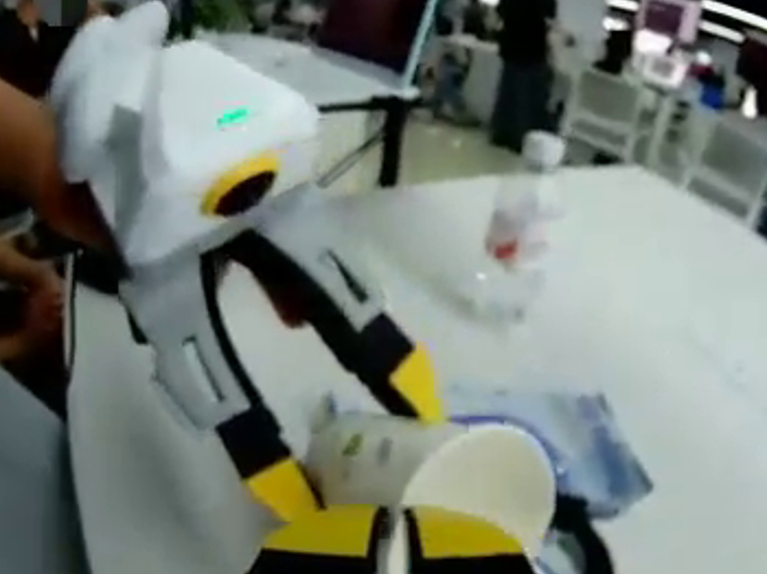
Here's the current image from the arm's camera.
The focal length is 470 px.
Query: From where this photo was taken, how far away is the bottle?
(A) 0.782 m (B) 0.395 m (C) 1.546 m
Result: B
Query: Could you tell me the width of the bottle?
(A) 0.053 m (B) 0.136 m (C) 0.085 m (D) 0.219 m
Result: A
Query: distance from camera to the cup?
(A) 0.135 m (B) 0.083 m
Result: A
